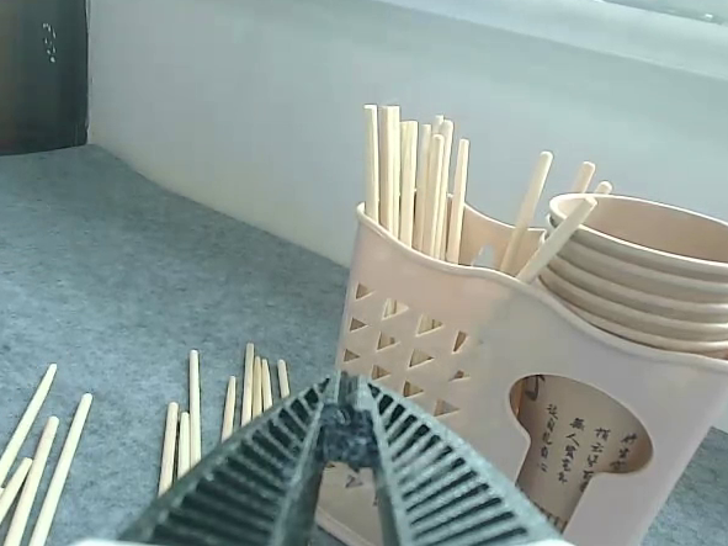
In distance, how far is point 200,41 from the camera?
585 millimetres

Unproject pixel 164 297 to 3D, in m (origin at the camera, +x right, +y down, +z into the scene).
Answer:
(-0.154, 0.019, 0.435)

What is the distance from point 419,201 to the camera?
24.5cm

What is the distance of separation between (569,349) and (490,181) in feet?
1.010

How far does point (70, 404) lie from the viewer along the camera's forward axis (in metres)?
0.312

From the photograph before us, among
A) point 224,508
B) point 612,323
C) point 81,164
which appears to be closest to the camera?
point 224,508

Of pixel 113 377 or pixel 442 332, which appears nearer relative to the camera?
pixel 442 332

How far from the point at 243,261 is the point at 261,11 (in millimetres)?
240

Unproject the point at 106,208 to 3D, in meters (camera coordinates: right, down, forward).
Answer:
(-0.256, -0.064, 0.566)

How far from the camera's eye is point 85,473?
0.893 feet

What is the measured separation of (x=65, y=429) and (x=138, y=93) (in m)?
0.466

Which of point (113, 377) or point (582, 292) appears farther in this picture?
point (113, 377)

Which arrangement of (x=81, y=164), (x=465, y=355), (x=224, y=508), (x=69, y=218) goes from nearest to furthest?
(x=224, y=508) → (x=465, y=355) → (x=69, y=218) → (x=81, y=164)

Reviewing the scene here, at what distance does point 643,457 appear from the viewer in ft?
0.599

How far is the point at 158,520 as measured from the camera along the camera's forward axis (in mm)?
79

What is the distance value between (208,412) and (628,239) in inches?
9.58

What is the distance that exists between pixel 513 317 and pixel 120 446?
0.717 feet

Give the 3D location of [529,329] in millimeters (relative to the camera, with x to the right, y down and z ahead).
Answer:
(56, 19, 185)

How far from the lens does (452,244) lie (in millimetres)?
255

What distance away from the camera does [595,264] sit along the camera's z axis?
17.0 centimetres

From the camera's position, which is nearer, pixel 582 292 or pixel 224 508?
pixel 224 508

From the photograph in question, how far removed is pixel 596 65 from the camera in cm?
40.4

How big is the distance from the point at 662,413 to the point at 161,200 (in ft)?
1.817
